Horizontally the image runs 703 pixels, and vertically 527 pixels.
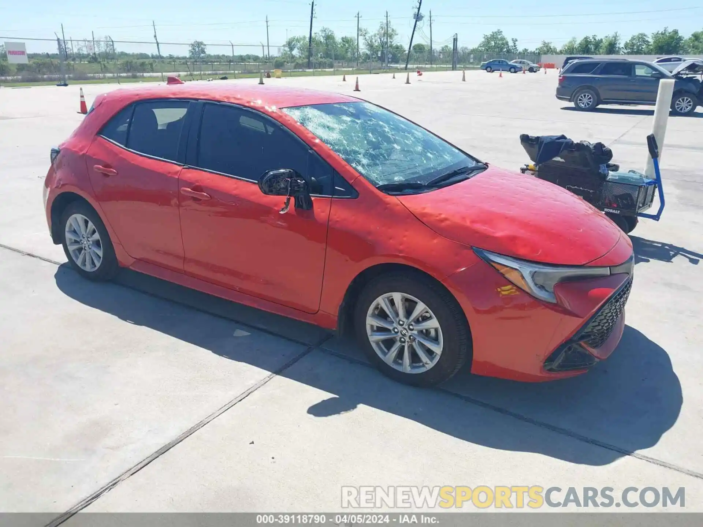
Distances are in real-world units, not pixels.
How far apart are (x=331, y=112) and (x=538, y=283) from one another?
2.00 metres

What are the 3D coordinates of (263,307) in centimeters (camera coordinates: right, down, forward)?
(-61, 30, 403)

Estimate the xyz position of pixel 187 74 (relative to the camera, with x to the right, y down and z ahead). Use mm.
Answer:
(-11658, -13482, 41875)

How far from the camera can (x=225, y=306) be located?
471 cm

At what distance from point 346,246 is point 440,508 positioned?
1.57 metres

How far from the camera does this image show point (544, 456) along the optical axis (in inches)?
118

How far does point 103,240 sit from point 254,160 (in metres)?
1.71

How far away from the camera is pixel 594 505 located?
270 cm

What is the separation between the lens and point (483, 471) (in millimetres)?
2896

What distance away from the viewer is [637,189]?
5.83m

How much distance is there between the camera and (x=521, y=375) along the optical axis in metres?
3.28

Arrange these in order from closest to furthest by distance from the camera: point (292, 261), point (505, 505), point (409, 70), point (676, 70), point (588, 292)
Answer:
point (505, 505)
point (588, 292)
point (292, 261)
point (676, 70)
point (409, 70)

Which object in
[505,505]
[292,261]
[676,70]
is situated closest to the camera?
[505,505]

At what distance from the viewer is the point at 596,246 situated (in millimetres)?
3434

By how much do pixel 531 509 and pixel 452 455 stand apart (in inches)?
18.6

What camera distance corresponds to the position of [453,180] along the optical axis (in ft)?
13.2

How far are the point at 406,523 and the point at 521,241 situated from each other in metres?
1.59

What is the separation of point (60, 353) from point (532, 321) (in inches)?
119

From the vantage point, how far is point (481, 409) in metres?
3.41

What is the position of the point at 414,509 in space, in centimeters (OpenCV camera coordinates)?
(28, 112, 267)

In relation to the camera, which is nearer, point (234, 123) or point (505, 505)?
point (505, 505)

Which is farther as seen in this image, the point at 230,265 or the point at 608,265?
the point at 230,265

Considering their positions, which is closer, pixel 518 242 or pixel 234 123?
pixel 518 242
